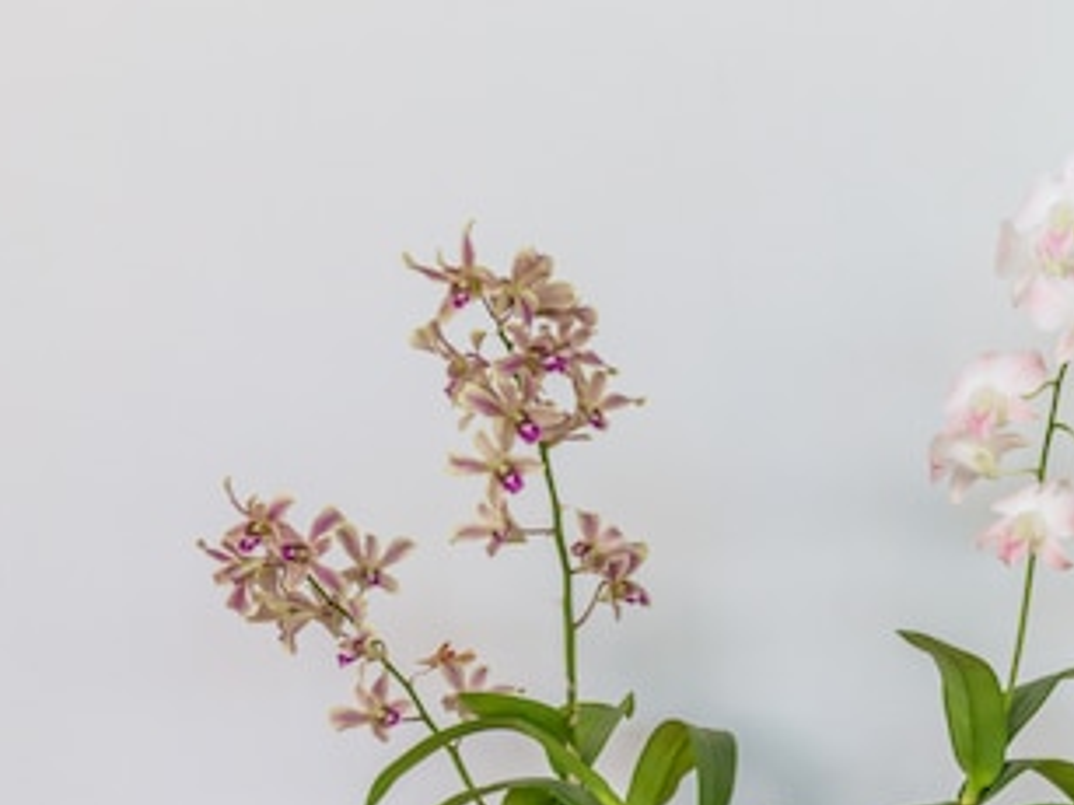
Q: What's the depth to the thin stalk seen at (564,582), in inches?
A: 49.6 in
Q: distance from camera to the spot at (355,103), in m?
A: 1.339 m
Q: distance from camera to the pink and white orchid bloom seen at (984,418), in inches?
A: 49.1 in
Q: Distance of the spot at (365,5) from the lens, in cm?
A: 133.8 cm
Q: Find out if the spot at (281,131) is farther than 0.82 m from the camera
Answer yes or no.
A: yes
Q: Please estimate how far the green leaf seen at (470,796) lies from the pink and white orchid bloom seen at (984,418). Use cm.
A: 22.1 cm
